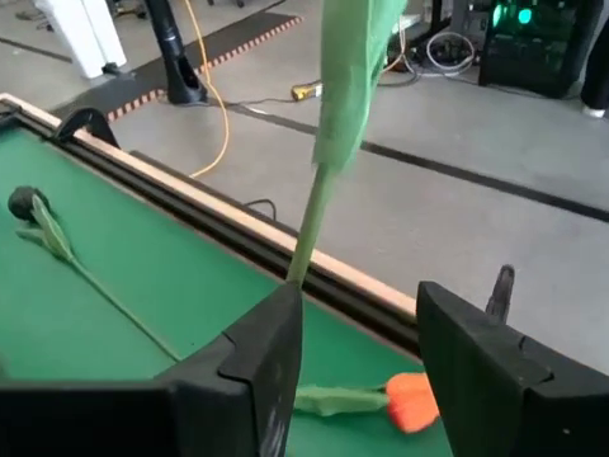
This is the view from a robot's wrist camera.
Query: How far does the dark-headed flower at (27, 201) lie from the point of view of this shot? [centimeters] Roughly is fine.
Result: 47 cm
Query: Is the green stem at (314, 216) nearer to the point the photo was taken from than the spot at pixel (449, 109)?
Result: yep
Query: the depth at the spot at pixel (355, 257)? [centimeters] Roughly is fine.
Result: 152 cm
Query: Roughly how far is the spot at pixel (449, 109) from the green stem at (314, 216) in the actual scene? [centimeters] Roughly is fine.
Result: 235 cm
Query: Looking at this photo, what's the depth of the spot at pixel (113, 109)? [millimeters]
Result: 2653 mm
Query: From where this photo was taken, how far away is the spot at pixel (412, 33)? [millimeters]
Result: 2785 mm
